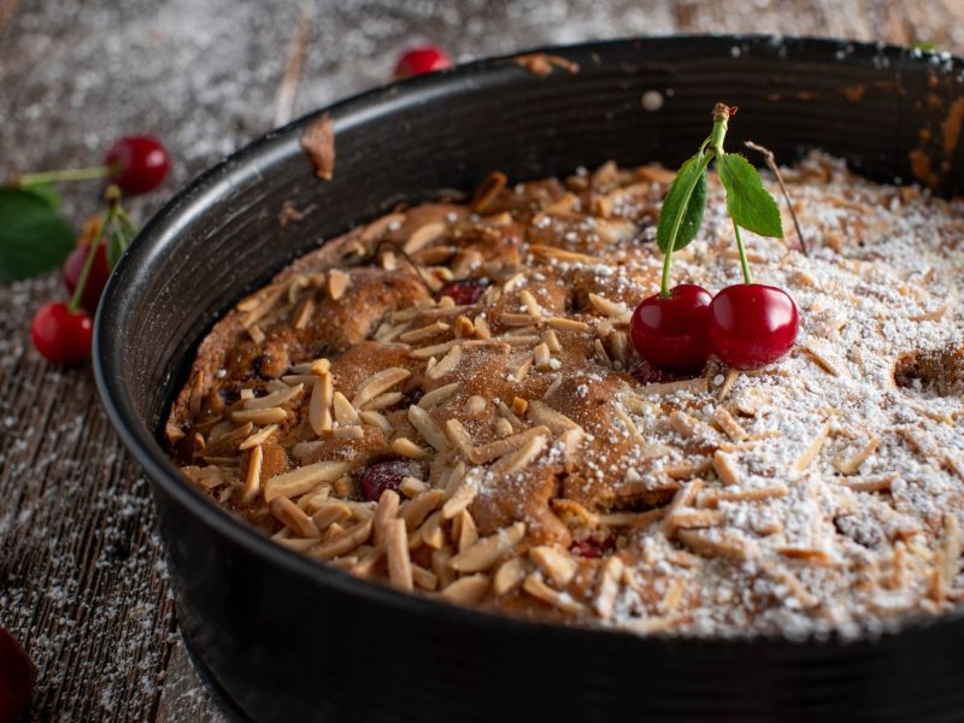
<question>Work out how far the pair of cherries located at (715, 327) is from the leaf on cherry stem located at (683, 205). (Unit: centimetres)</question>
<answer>Roughly 3.1 cm in a straight line.</answer>
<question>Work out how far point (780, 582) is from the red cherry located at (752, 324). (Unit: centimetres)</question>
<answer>Roughly 6.8 cm in a straight line.</answer>
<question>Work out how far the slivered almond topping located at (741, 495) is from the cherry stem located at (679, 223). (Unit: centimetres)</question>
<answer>Roughly 6.9 cm in a straight line.</answer>
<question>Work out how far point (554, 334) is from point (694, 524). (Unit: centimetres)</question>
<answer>Roughly 8.1 cm in a straight line.</answer>
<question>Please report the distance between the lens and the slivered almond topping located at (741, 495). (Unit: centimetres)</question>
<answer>41.5 cm or so.</answer>
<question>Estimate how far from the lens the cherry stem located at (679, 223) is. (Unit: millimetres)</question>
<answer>438 mm.</answer>
